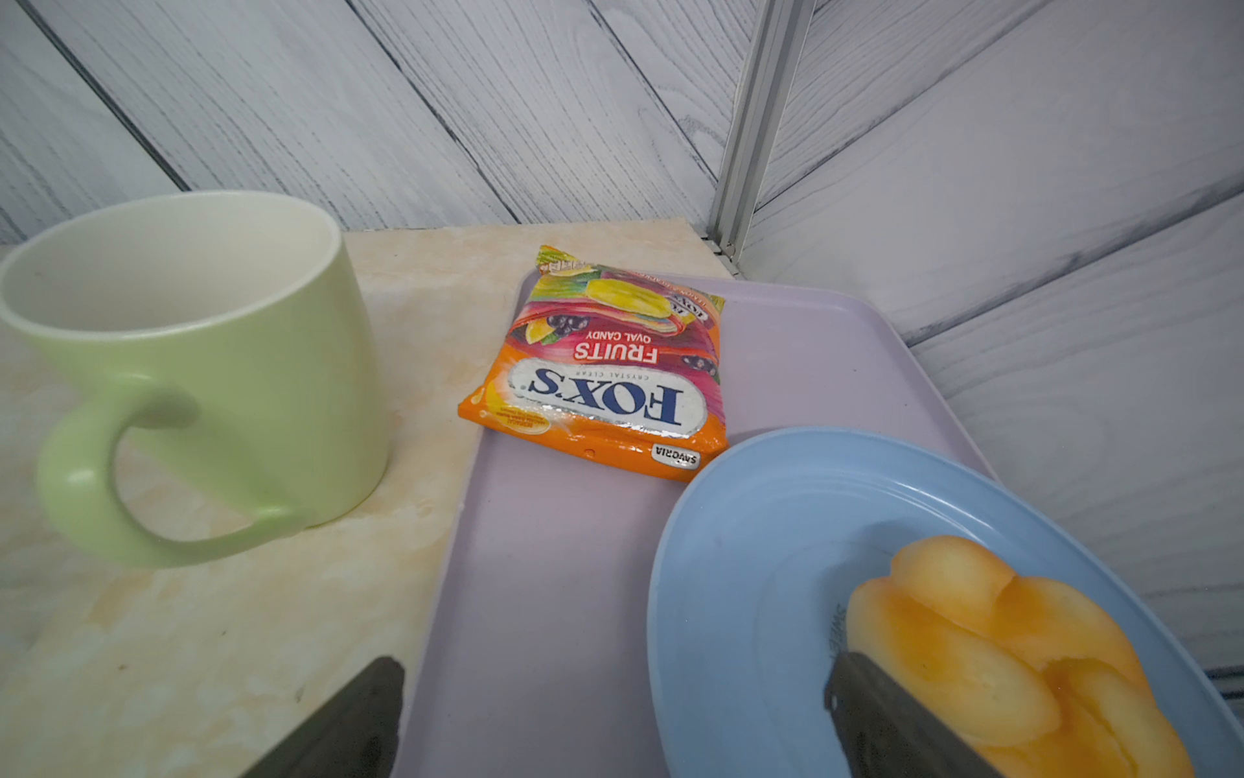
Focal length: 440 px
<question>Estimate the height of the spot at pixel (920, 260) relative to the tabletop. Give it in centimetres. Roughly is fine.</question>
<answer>Roughly 4 cm</answer>
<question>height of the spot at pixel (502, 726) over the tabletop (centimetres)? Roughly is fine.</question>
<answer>Roughly 0 cm</answer>
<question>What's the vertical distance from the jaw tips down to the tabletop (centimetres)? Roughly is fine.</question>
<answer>Roughly 7 cm</answer>
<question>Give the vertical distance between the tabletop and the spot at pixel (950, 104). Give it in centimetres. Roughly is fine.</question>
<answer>Roughly 12 cm</answer>
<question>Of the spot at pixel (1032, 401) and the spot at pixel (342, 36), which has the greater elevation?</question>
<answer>The spot at pixel (342, 36)</answer>
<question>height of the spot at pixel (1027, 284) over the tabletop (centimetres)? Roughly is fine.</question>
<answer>Roughly 6 cm</answer>
